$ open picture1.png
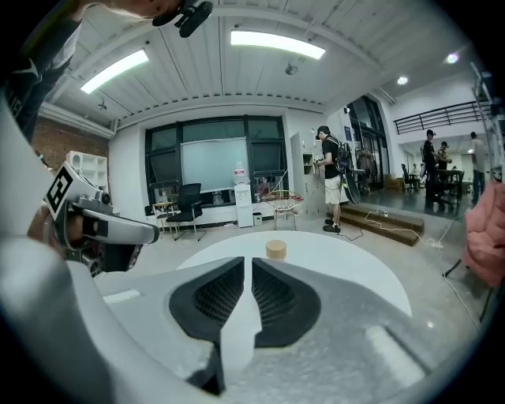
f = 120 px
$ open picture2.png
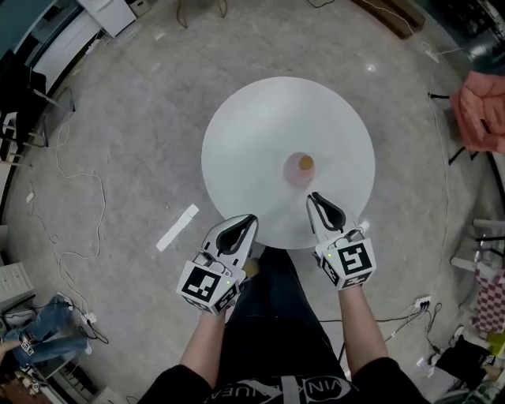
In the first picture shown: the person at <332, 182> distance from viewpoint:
167 centimeters
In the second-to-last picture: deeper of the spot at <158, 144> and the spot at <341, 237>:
the spot at <158, 144>
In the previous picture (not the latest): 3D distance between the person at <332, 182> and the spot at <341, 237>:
86 centimeters
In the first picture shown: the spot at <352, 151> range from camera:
291 centimeters
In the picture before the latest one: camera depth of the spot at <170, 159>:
258 centimeters
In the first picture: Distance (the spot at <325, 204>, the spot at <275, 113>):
257 centimeters
